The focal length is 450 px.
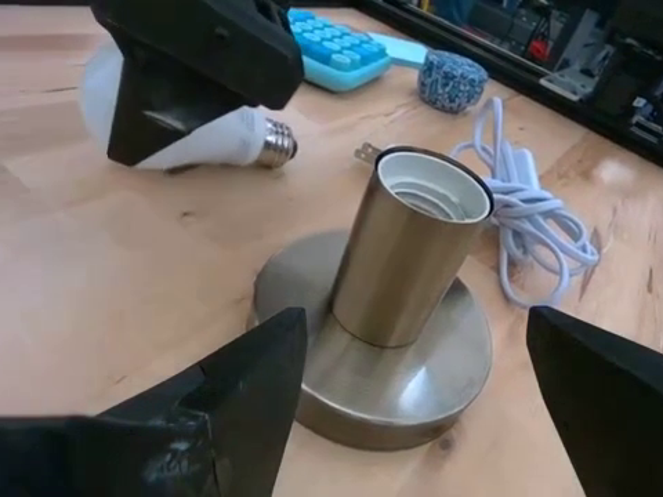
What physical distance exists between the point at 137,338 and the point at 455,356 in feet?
0.381

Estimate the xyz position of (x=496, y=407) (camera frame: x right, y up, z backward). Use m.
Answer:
(0.065, -0.063, -0.170)

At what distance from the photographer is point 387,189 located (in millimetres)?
133

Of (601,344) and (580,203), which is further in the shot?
(580,203)

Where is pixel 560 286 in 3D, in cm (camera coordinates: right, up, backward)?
(12.1, -2.0, -22.5)

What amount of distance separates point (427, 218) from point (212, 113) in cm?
10.7

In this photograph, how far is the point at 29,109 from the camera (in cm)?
25.2

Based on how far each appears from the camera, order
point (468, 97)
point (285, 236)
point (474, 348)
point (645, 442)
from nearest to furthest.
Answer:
point (645, 442), point (474, 348), point (285, 236), point (468, 97)

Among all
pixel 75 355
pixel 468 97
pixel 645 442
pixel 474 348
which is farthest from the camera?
pixel 468 97

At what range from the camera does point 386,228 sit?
13.7 cm

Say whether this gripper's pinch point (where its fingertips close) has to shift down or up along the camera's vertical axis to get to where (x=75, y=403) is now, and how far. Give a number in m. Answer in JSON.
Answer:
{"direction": "down", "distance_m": 0.026}

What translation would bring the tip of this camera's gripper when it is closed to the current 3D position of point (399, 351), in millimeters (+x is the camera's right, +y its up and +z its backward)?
(4, -18, -57)

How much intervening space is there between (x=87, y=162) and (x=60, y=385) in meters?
0.126

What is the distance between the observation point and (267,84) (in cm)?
15.0

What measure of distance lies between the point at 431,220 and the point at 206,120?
0.110m

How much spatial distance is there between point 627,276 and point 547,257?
62 millimetres

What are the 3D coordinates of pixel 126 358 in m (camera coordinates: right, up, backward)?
(-0.067, -0.036, -0.154)

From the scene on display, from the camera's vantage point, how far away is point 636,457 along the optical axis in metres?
0.064

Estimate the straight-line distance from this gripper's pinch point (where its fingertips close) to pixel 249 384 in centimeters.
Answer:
4.9

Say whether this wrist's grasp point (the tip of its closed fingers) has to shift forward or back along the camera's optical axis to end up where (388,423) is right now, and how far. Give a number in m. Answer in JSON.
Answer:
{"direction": "forward", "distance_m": 0.034}

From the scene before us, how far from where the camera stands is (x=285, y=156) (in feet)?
0.862

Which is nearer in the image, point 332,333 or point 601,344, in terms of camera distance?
point 601,344

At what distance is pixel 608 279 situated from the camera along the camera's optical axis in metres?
0.260

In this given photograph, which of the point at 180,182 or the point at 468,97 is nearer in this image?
the point at 180,182

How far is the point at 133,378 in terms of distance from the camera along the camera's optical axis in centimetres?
14.9

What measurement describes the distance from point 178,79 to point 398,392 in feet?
0.459

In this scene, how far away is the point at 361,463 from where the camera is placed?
141mm
